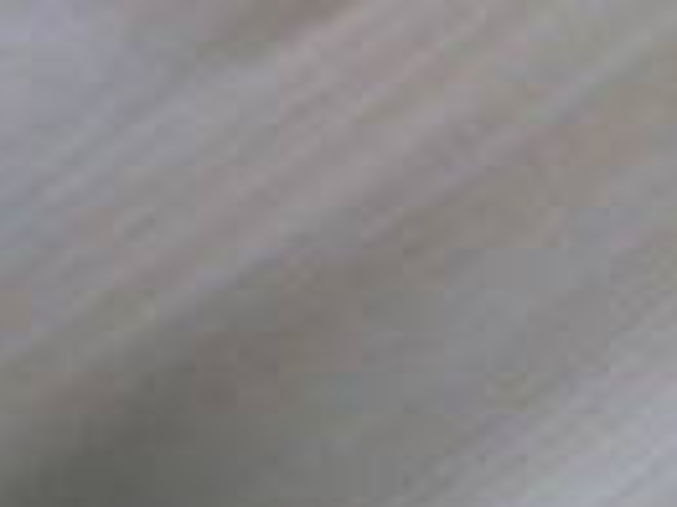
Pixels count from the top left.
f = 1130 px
the surface at (307, 126) → the surface at (498, 106) length = 1.2 in.
the surface at (126, 204) depth = 6.4 in.
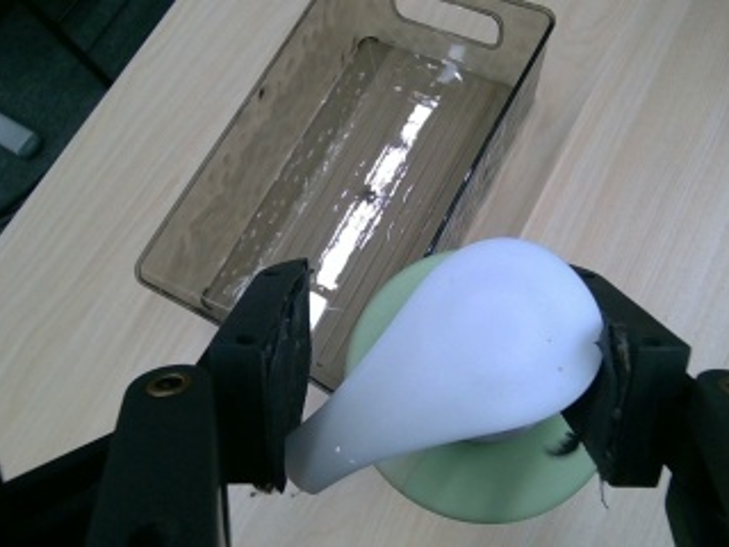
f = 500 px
the surface at (383, 49) → the surface at (265, 176) length = 5.7 in.
the surface at (317, 306) depth = 13.7 in.
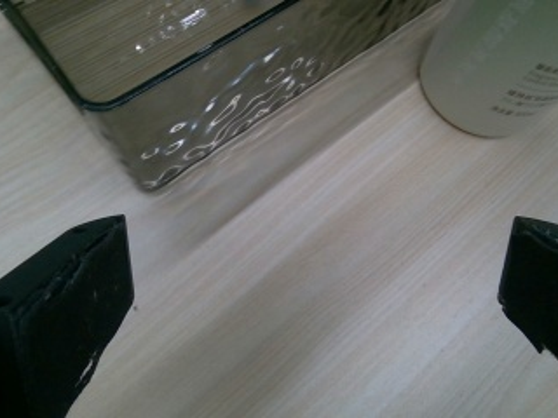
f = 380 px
the surface at (149, 305) → the surface at (384, 190) length = 5.3 in.
the surface at (384, 190) depth = 8.2 in.
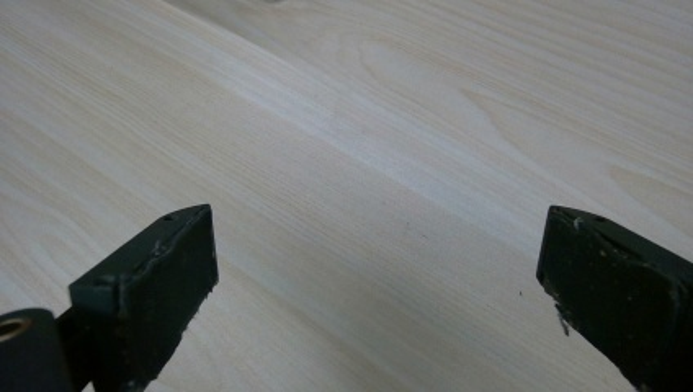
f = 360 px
the surface at (229, 200) → the surface at (329, 239) length = 2.3 in.
the surface at (229, 200) depth = 7.4 in.
